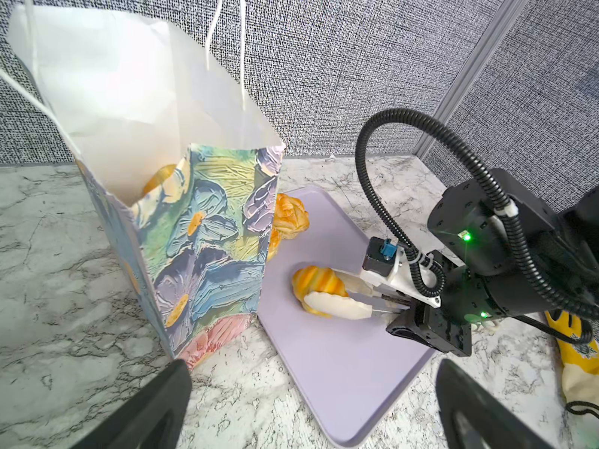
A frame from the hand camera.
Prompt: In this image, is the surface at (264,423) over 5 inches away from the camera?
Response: yes

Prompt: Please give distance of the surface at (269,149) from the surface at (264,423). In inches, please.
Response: 11.4 inches

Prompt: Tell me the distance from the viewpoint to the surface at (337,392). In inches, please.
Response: 12.7 inches

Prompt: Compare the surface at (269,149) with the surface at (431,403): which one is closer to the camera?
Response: the surface at (269,149)

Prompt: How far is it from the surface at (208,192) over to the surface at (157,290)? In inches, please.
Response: 2.6 inches

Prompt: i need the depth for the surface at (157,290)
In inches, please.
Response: 6.3 inches

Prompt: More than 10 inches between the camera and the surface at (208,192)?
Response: no

